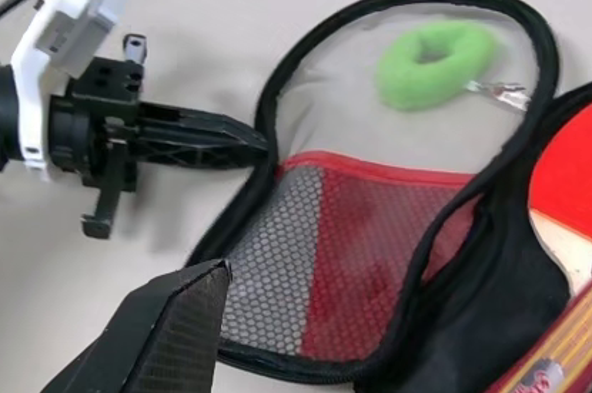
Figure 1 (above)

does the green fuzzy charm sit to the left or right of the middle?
right

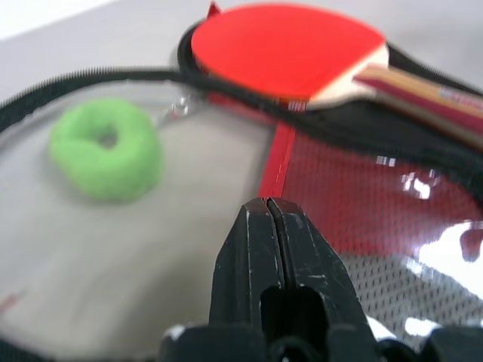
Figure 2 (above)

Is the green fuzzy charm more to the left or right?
left

